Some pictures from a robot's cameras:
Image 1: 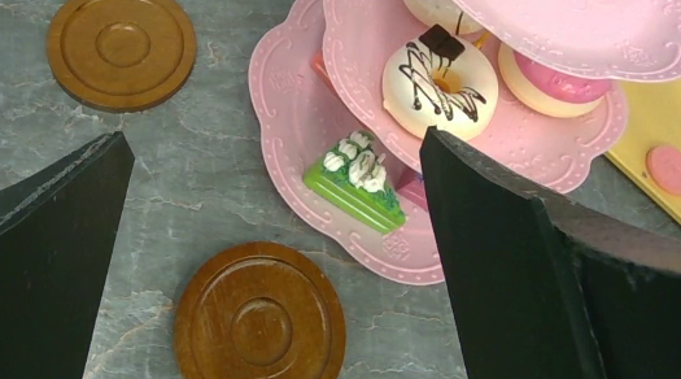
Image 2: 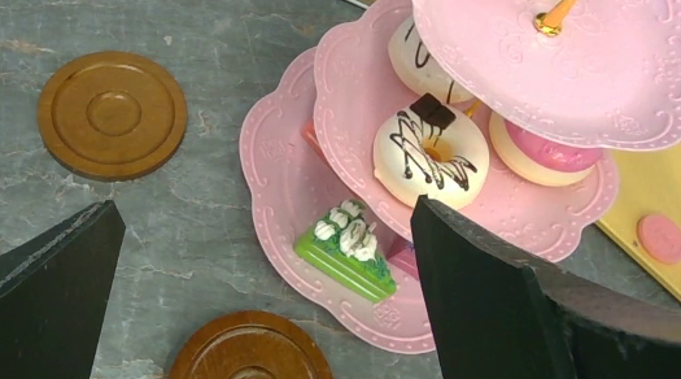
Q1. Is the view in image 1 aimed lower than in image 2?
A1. Yes.

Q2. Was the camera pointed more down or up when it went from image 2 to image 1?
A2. Down.

